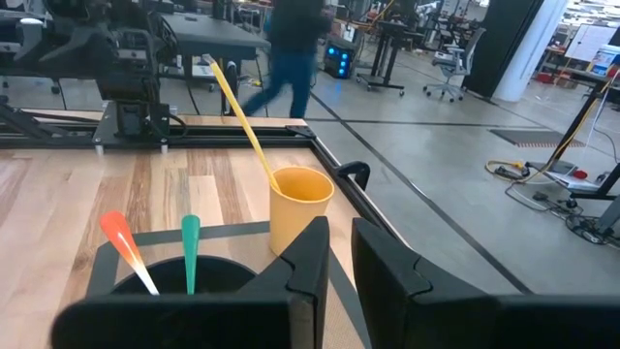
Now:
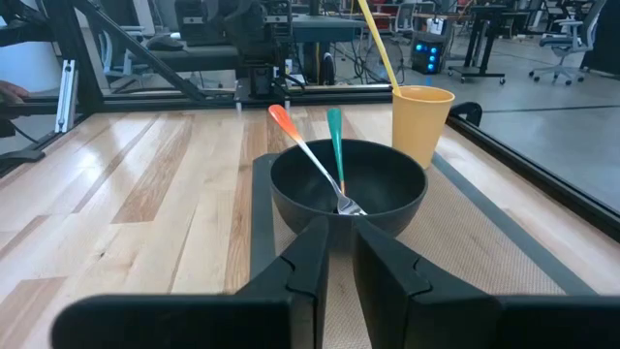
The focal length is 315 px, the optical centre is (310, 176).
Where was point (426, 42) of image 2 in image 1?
[338, 47]
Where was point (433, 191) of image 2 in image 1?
hidden
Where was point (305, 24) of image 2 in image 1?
[199, 38]
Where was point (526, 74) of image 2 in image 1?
[421, 88]
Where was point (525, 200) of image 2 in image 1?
hidden
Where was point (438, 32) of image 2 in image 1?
[349, 39]
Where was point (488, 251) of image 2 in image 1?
out of view
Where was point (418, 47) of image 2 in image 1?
[331, 50]
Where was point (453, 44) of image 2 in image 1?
[363, 51]
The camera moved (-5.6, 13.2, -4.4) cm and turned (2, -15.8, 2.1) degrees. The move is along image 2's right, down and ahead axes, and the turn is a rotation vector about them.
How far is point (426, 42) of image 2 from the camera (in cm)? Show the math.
Match in image 1: (338, 47)
Lens distortion: small
Corrected for the turn = (338, 47) rotated by (-2, 15.8, -2.1) degrees = (424, 49)
Disparity in y = 49 - 42 = 7 px, too small to triangulate
Estimated depth ≈ 462.9 cm
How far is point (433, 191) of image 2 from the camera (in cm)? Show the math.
Match in image 1: hidden, so can't triangulate
Estimated depth ≈ 40.2 cm
